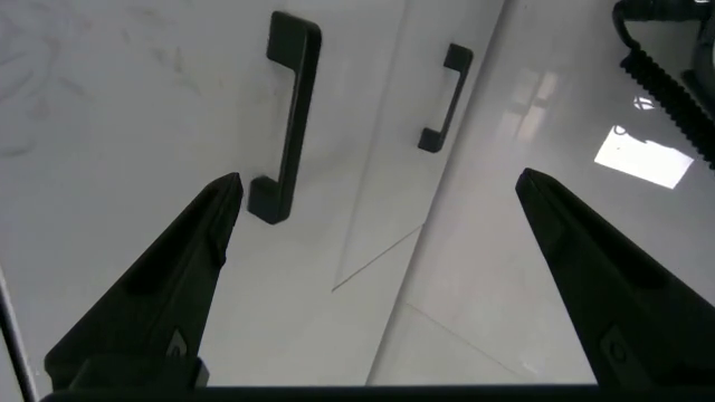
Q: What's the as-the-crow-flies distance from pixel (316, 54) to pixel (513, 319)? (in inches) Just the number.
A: 22.1
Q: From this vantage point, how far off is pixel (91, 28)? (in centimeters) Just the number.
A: 12.0
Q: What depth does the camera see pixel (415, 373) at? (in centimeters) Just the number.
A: 74.1
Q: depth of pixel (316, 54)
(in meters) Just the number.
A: 0.172
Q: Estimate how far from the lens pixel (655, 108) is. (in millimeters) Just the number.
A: 425
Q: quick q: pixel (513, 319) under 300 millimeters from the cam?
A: no
